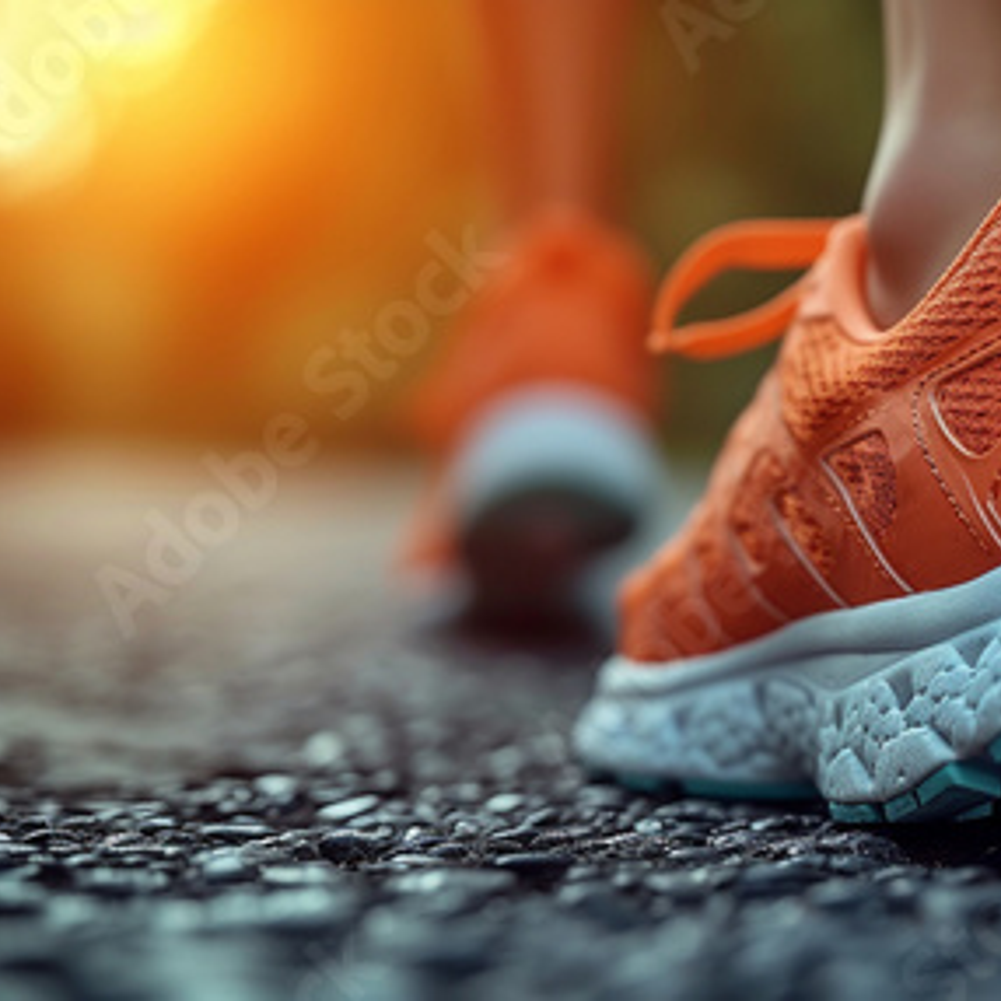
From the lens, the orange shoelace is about 65.8cm away.
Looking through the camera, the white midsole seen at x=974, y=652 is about 51.0cm away.
